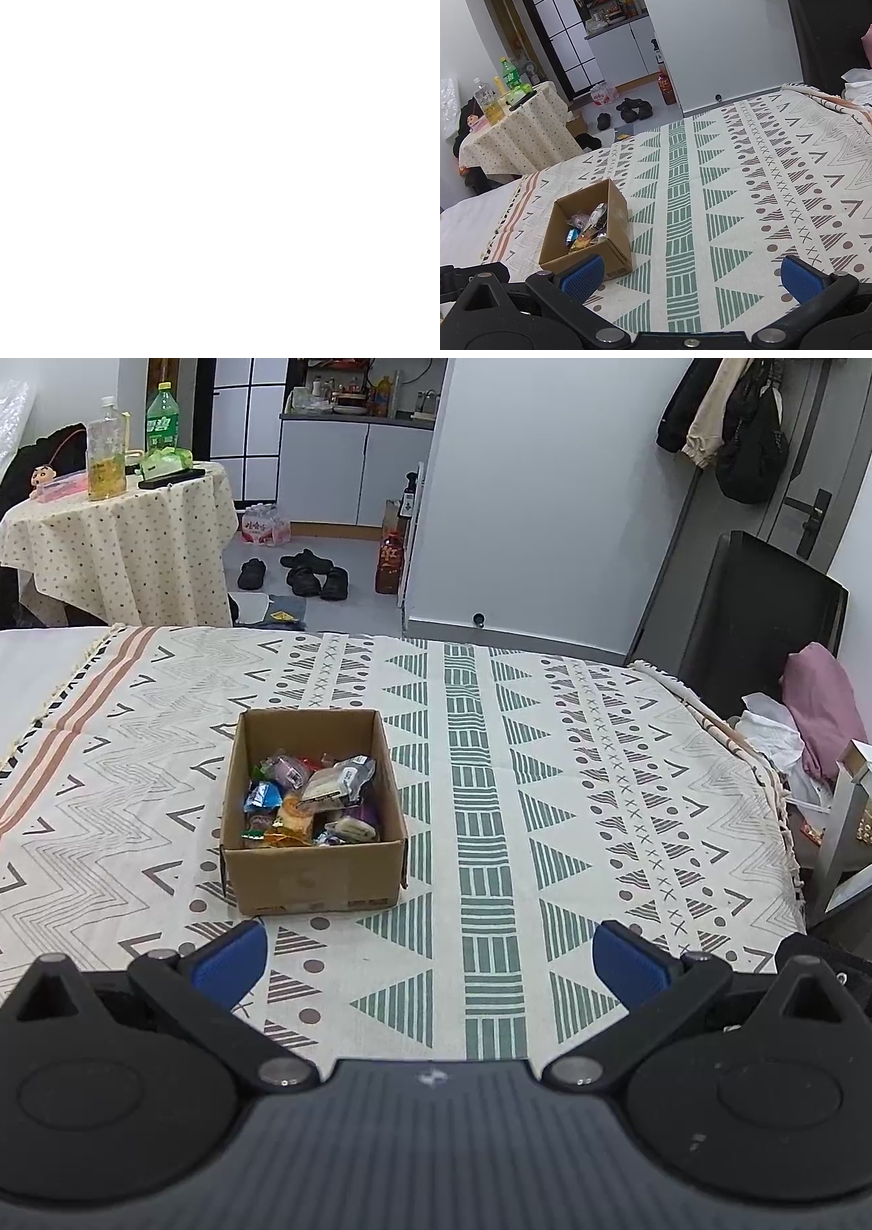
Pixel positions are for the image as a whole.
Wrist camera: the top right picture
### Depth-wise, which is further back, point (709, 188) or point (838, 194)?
point (709, 188)

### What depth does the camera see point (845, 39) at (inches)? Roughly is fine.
25 in

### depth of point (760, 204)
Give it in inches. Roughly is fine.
19 in

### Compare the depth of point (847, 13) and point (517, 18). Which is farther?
point (517, 18)

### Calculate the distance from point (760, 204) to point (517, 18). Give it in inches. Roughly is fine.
144 in

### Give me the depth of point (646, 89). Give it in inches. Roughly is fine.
106 in

